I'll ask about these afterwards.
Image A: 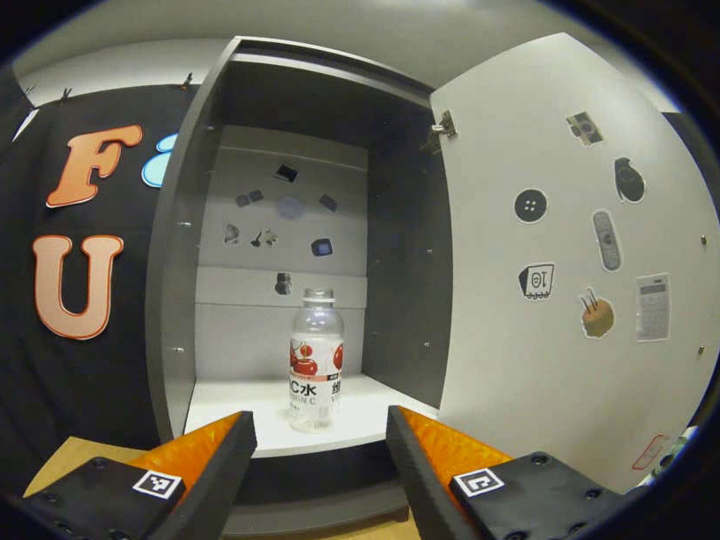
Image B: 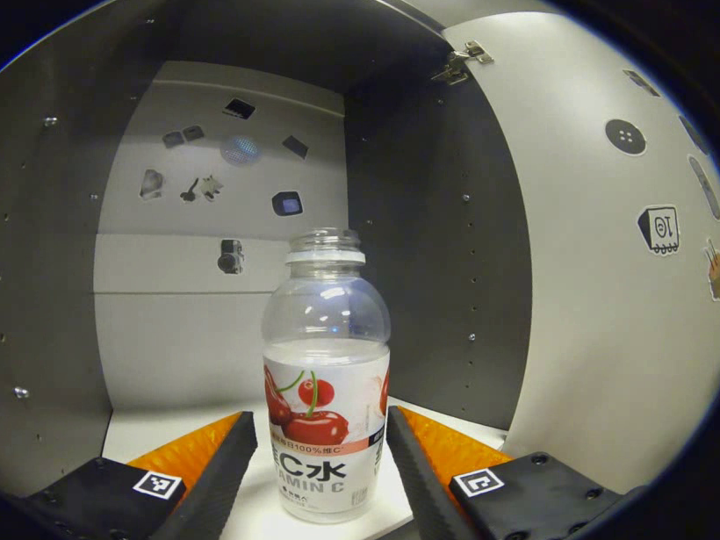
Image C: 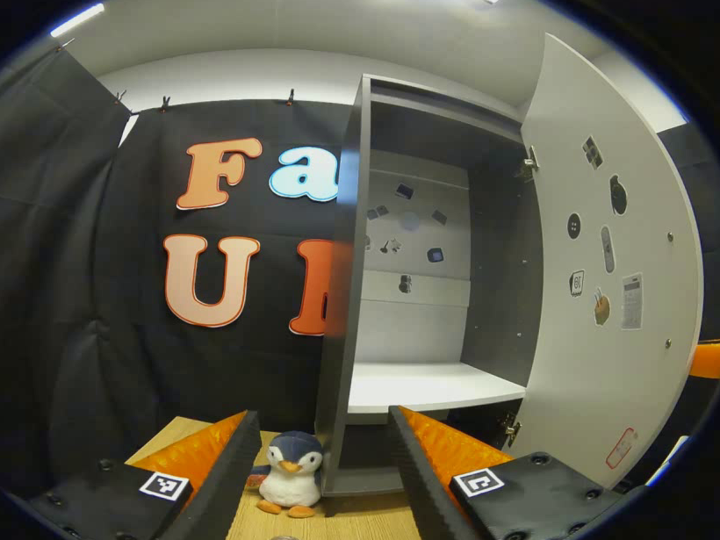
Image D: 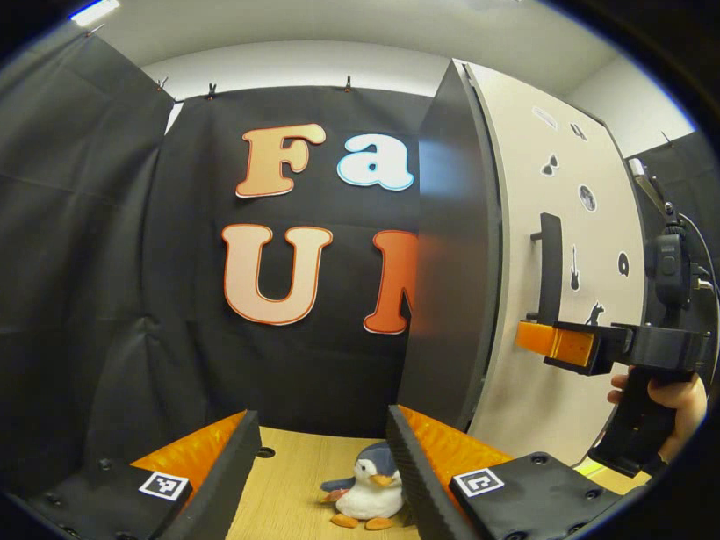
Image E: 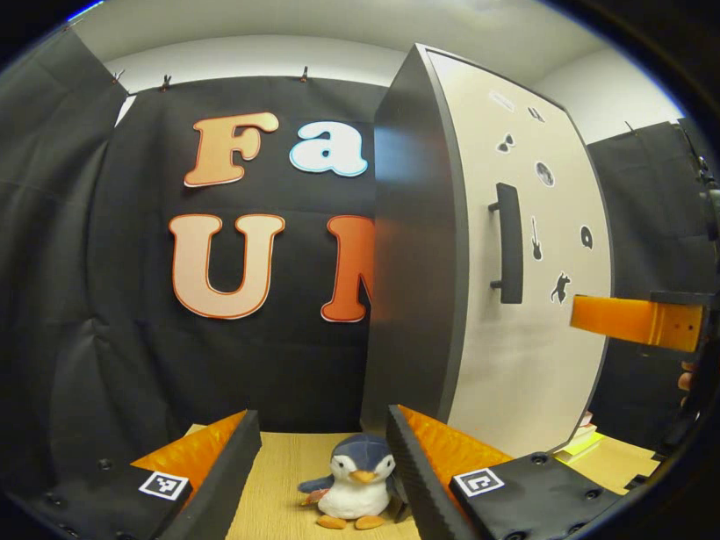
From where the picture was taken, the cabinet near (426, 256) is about 36 centimeters away.
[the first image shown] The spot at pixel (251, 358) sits 49 centimeters from the camera.
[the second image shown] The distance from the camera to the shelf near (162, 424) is 21 centimeters.
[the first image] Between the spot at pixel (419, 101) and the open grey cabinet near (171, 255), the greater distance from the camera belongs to the spot at pixel (419, 101).
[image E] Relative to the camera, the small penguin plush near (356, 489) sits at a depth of 30 centimeters.
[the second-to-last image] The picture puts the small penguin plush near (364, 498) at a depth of 32 centimeters.
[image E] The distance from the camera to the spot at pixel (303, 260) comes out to 69 centimeters.
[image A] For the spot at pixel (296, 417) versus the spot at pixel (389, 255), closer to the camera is the spot at pixel (296, 417).
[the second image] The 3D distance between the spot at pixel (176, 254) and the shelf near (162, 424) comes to 23 centimeters.
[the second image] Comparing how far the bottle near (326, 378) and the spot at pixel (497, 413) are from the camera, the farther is the spot at pixel (497, 413).
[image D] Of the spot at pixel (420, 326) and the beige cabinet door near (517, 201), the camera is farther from the spot at pixel (420, 326).
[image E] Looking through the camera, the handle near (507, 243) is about 28 centimeters away.
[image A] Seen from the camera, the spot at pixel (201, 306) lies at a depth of 46 centimeters.
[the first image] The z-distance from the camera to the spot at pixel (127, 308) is 49 centimeters.
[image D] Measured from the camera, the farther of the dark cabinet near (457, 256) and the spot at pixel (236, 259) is the spot at pixel (236, 259).
